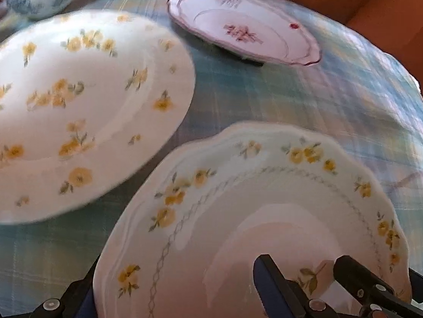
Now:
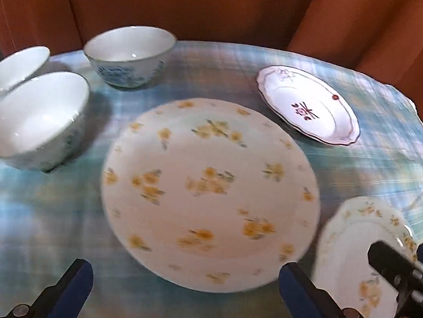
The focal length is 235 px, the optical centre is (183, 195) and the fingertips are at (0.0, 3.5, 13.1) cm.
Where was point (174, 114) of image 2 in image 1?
[45, 29]
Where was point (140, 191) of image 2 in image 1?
out of view
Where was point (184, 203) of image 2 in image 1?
[14, 117]
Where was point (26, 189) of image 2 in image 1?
out of view
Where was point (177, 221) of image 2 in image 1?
out of view
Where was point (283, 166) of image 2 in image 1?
[149, 70]
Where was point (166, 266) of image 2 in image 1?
out of view
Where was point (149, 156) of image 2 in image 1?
[4, 72]
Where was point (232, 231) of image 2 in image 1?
[47, 148]
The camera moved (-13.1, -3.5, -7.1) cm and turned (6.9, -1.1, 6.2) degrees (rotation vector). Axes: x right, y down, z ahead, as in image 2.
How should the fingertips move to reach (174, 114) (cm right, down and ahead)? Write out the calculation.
Same point in image 1: (45, 29)
Lens distortion: too large to triangulate
Depth by eye ≈ 24.0 cm
Right of the camera ≈ -1.0 cm
Down from the camera ≈ -8.7 cm
From the fingertips = (right, down, depth) - fingertips = (-1.0, -8.7, 24.0) - (0.0, 3.5, 13.1) = (-1.0, -12.2, 10.9) cm
Between the fingers? no
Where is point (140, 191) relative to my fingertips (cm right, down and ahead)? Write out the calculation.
Same point in image 1: out of view, so can't triangulate
Depth by eye ≈ 20.4 cm
Right of the camera = (x - centre x) × depth / focal length = (140 - 183) × 20.4 / 235 = -3.7 cm
Down from the camera = (y - centre y) × depth / focal length = (191 - 195) × 20.4 / 235 = -0.3 cm
From the fingertips = (right, down, depth) - fingertips = (-3.7, -0.3, 20.4) - (0.0, 3.5, 13.1) = (-3.7, -3.8, 7.3) cm
Between the fingers? no
